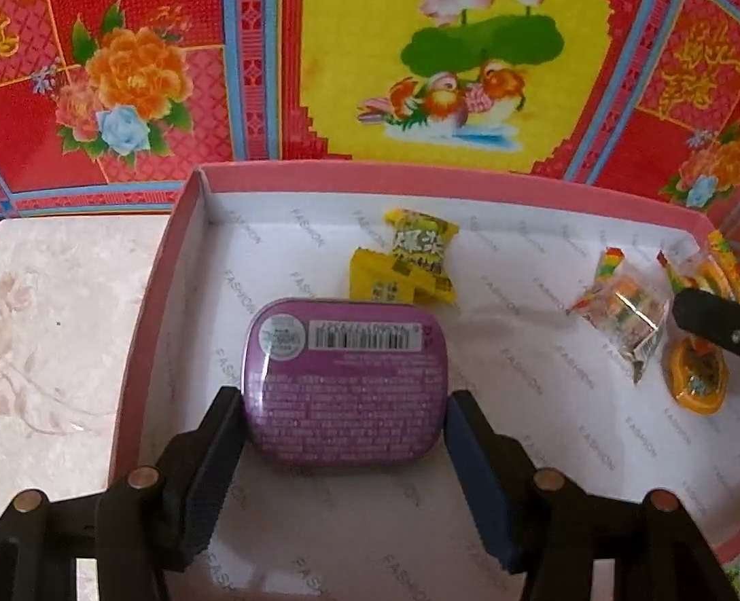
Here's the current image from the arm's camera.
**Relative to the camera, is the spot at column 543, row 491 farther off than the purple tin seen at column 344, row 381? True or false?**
False.

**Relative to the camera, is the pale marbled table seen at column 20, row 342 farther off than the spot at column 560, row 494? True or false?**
True.

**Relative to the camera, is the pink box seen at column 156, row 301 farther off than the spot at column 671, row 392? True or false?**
False.

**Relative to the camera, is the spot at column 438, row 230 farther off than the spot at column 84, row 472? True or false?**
True.

